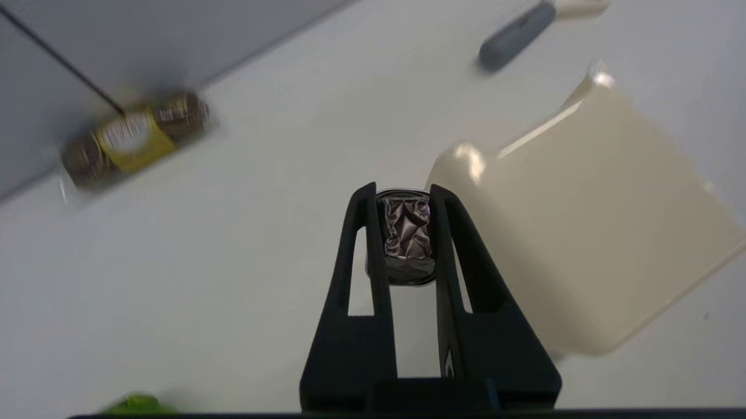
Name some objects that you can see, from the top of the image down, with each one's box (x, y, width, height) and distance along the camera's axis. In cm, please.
beige plastic tray: [428, 69, 318, 285]; 18.5 cm
brown packaged food roll: [61, 91, 148, 96]; 28.6 cm

